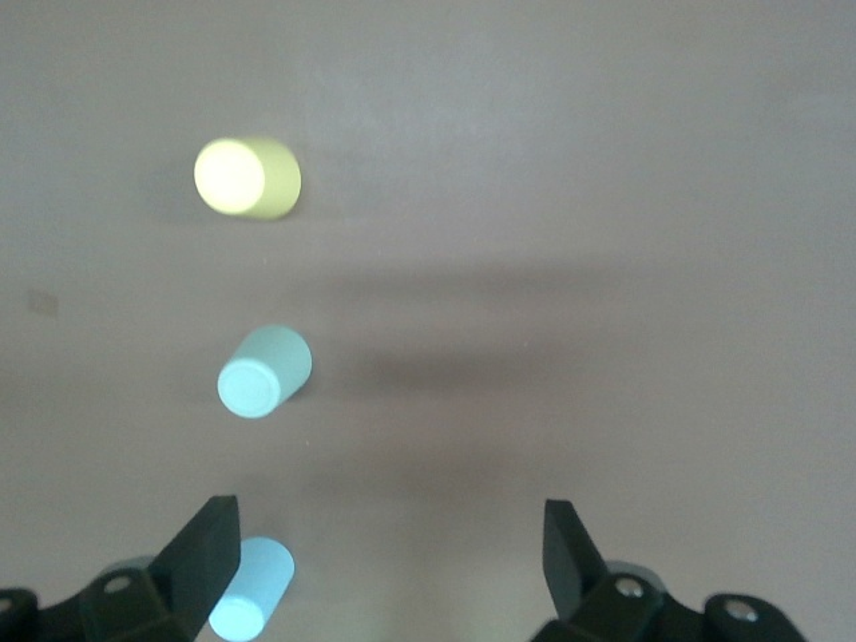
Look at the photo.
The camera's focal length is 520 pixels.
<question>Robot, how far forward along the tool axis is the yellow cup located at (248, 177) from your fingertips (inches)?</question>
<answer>About 10.3 in, forward only.</answer>
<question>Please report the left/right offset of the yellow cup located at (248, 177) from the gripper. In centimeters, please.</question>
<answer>For the yellow cup located at (248, 177): 13.1 cm left.</answer>
